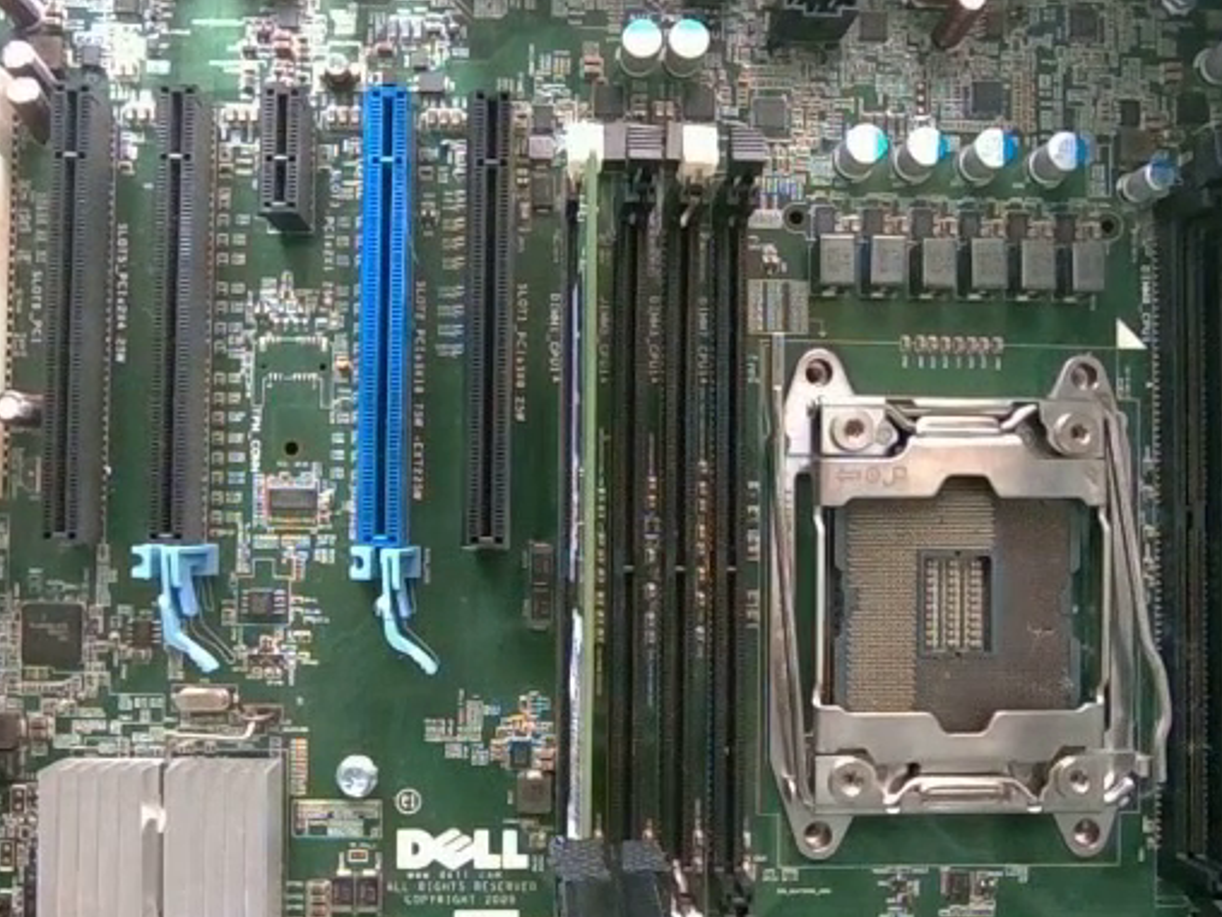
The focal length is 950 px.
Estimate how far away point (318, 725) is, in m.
0.190
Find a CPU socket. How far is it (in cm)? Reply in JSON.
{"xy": [963, 655], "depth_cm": 19.2}
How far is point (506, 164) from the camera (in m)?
0.189
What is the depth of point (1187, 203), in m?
0.190
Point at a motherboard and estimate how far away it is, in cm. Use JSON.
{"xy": [455, 419], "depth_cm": 19.3}
